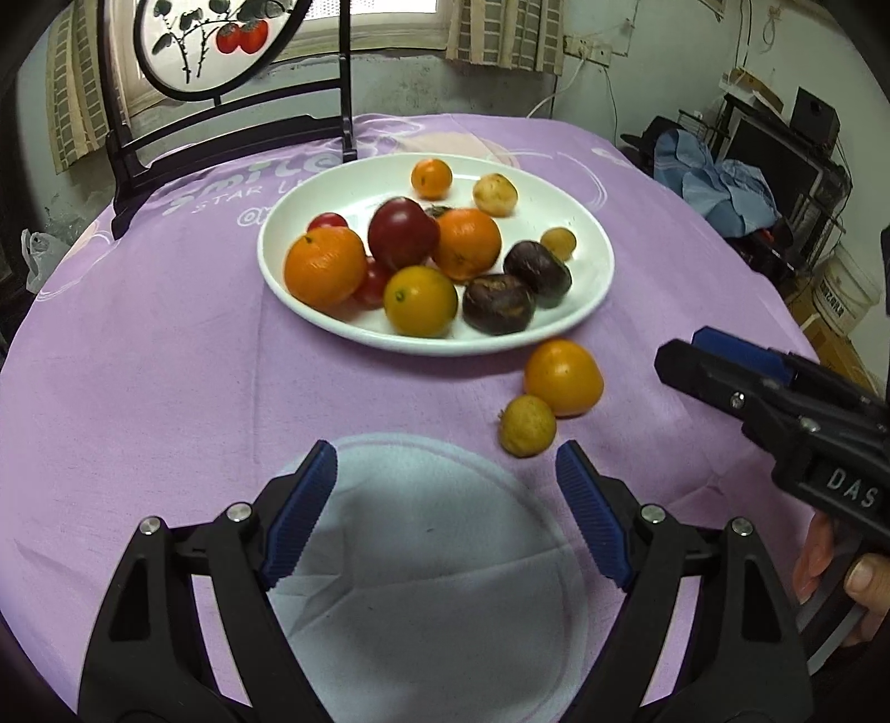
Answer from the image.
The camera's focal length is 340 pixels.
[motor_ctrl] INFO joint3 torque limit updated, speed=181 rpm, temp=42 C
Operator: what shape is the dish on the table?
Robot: oval
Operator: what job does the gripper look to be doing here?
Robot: picking and placing fruit
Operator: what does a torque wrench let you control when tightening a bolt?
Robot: the torque applied to it
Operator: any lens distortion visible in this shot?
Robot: yes, wide-angle fisheye distortion
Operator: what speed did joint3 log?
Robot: 181 rpm
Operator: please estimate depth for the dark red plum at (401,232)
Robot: Looks like 16.4 cm.
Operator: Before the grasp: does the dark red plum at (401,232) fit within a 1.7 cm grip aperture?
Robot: no
